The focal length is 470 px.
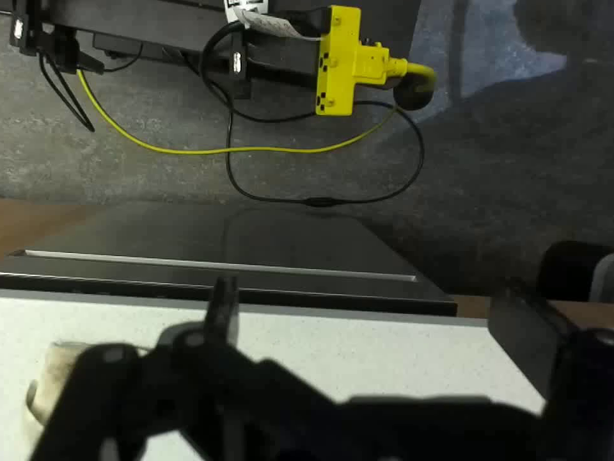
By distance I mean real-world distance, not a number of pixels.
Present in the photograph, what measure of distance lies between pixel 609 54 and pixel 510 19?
1.039 ft

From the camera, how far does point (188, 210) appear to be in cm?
115.6

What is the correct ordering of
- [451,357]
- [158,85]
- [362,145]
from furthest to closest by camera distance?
[362,145] > [158,85] > [451,357]

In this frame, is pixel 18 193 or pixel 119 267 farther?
pixel 18 193

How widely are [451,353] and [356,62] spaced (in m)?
0.333

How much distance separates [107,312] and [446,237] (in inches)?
46.63

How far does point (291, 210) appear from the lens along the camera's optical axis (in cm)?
133.3

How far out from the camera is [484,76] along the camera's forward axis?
140.1 cm

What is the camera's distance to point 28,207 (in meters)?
1.116

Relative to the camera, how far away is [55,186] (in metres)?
1.287

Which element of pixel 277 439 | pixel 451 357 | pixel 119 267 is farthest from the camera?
pixel 119 267

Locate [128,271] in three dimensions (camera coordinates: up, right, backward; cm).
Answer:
(-5.2, -22.3, -57.2)

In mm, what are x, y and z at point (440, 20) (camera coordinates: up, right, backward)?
(590, 373, -1357)

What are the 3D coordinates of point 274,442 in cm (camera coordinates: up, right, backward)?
(-3.8, -0.6, -8.4)

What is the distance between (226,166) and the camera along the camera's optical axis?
1.344 metres

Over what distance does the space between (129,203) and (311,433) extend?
49.15 inches

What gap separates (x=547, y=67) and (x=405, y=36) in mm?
1086

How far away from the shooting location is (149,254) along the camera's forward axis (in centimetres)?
67.1

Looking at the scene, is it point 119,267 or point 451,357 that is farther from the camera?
point 119,267

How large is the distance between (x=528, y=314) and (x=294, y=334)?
1.279 feet

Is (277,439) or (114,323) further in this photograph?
(114,323)

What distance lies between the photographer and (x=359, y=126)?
136.3 cm

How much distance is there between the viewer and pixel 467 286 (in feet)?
4.983
